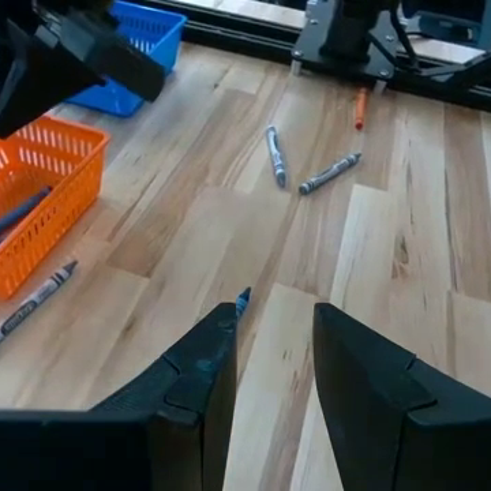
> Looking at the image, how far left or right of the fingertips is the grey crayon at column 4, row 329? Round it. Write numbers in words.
Left by six inches.
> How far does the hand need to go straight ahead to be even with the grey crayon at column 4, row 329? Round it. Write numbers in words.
Six inches.
